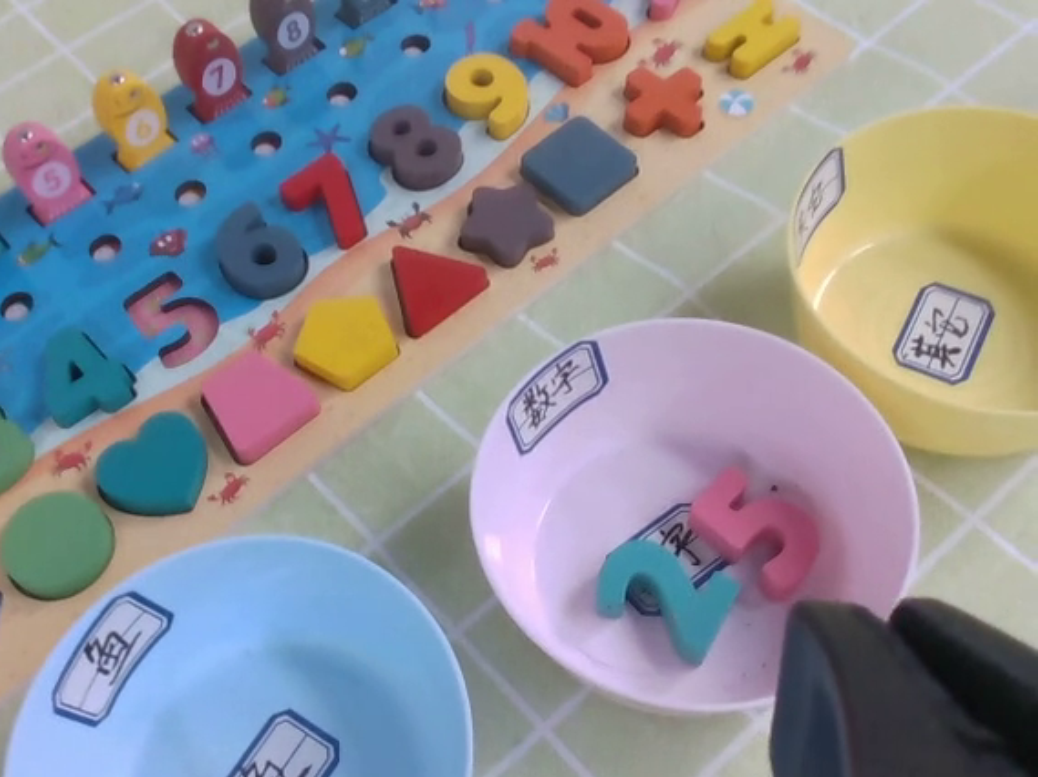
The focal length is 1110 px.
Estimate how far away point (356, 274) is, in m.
0.408
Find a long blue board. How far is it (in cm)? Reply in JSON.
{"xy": [62, 276], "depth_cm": 41.9}
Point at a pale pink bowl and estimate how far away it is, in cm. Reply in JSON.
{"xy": [564, 546], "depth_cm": 34.9}
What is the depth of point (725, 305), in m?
0.391
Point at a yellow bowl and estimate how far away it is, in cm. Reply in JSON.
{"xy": [838, 292], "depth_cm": 39.0}
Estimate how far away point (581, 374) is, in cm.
33.9
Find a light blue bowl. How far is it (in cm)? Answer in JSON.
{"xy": [400, 641], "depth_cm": 31.0}
